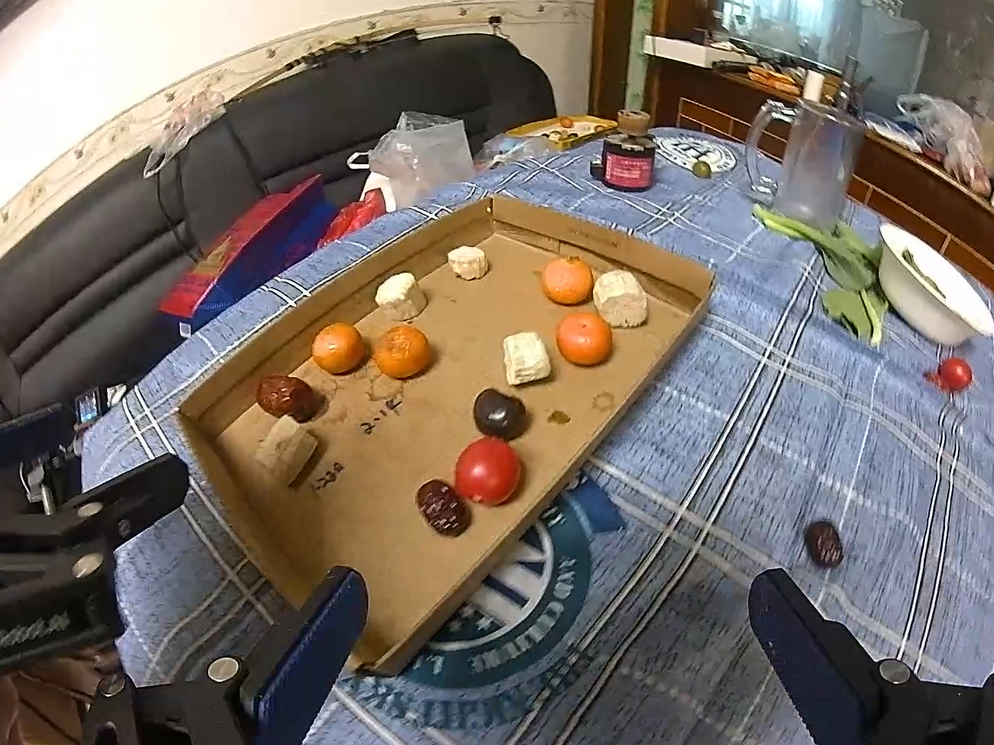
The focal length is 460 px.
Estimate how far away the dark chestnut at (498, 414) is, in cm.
23.4
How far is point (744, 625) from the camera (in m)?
0.188
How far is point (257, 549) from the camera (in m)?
0.163
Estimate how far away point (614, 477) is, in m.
0.236
